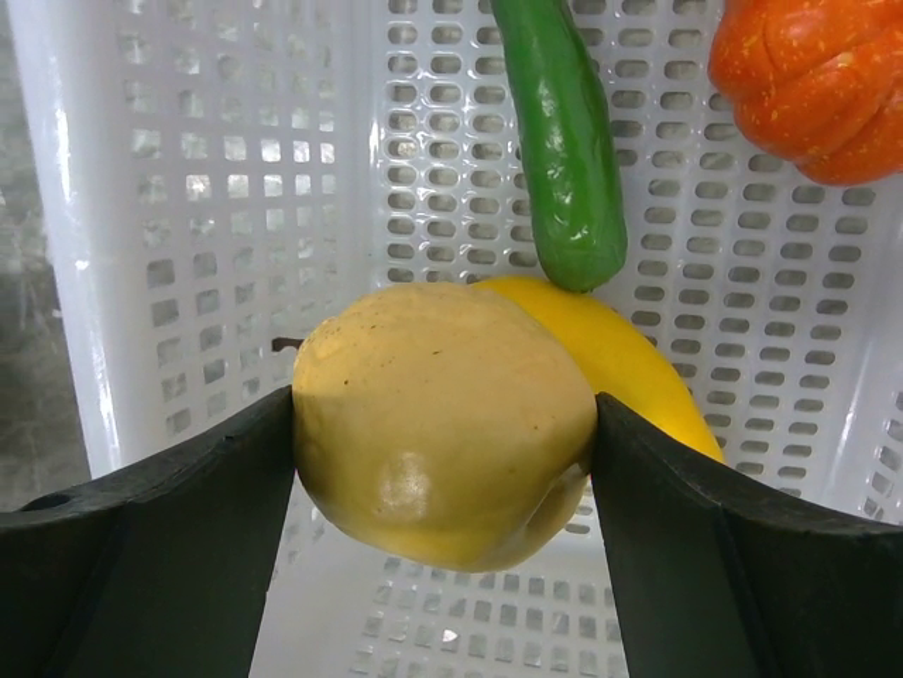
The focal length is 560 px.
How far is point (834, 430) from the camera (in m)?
0.207
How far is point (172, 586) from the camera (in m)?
0.082
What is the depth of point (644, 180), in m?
0.195
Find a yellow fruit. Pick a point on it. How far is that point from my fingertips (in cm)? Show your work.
Where the fingertips would meet: at (442, 405), depth: about 14.9 cm
Yellow fruit: at (423, 438), depth: about 10.8 cm
Ahead = object depth - fingertip depth = 10.8 - 14.9 = -4.1 cm
Right of the fingertips: about -0.2 cm
Down from the fingertips: about 0.1 cm
Distance = sqrt(ahead^2 + right^2 + down^2) = sqrt((-4.1)^2 + (-0.2)^2 + 0.1^2) = 4.1 cm
